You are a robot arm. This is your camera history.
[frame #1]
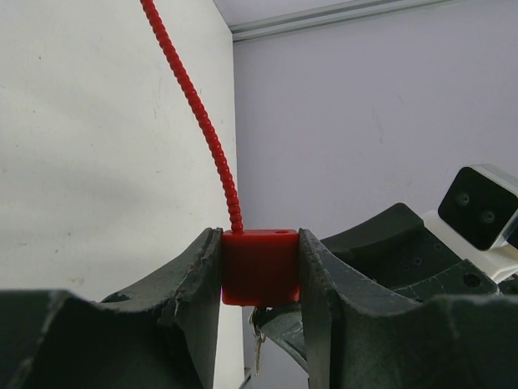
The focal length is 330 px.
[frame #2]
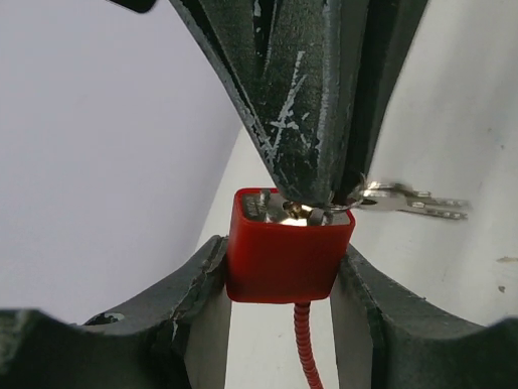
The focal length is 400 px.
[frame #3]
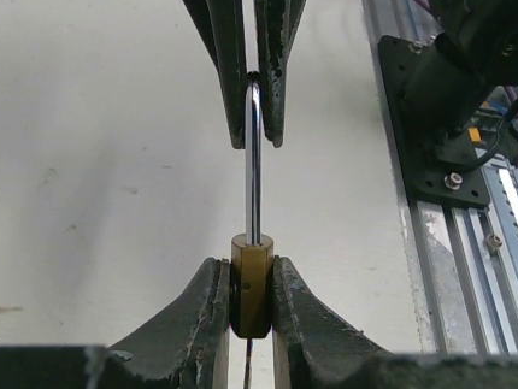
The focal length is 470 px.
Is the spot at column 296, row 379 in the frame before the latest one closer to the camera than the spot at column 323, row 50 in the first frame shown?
yep
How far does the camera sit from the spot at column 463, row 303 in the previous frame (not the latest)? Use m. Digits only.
0.221
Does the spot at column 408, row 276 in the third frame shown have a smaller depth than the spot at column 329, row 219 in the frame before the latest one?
nope
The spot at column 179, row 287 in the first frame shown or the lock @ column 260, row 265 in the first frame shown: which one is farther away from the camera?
lock @ column 260, row 265 in the first frame shown
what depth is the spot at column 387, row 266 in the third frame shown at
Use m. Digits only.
0.310
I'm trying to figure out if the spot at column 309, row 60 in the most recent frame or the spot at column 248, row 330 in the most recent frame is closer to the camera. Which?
spot at column 248, row 330 in the most recent frame
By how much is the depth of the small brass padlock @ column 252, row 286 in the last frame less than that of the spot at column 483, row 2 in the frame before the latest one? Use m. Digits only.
0.152
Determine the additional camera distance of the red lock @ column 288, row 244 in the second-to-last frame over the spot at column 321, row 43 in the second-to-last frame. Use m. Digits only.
0.026
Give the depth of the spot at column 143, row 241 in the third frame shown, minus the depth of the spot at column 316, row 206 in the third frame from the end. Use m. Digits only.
-0.385
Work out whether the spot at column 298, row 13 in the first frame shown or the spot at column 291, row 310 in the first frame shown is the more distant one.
spot at column 298, row 13 in the first frame shown
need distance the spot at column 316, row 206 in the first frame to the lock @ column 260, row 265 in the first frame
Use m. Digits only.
0.532
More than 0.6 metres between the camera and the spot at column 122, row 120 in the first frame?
nope
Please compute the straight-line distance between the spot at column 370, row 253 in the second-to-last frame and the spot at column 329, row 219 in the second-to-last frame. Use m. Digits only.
0.205
